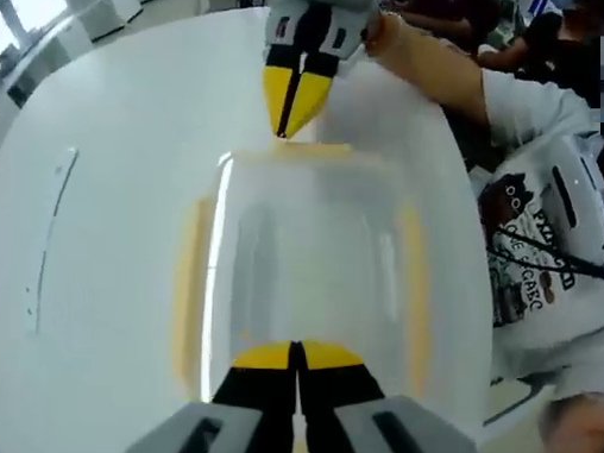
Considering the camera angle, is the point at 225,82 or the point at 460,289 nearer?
the point at 460,289

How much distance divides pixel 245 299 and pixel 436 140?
11.53 inches

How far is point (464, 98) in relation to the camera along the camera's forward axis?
0.927ft

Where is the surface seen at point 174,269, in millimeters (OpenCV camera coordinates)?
(-122, 41, 215)

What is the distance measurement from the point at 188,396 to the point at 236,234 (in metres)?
0.163

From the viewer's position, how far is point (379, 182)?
0.826ft

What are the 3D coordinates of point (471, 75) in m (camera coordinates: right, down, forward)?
(0.258, -0.225, 0.260)

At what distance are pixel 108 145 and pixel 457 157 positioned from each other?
0.482 m

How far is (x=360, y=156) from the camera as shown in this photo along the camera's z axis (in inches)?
10.35

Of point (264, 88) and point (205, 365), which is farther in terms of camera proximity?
point (205, 365)

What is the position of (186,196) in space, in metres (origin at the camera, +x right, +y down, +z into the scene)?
(-0.121, -0.031, 0.242)

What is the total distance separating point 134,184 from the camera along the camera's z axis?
0.810 ft

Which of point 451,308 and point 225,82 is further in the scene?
point 225,82

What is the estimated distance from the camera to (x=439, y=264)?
0.731 ft

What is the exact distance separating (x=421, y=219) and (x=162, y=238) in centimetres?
26.5

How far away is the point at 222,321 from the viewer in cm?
20.0

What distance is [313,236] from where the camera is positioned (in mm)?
230

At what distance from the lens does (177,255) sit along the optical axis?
0.220 m

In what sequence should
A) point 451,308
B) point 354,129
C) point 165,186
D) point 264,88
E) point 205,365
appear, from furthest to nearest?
point 354,129 > point 165,186 > point 451,308 > point 205,365 > point 264,88

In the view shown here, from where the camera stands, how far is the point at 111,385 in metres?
0.165

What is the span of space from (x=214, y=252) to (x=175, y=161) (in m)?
0.125

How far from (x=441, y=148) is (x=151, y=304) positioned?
376 millimetres

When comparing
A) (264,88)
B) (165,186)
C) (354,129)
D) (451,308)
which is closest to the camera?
(264,88)
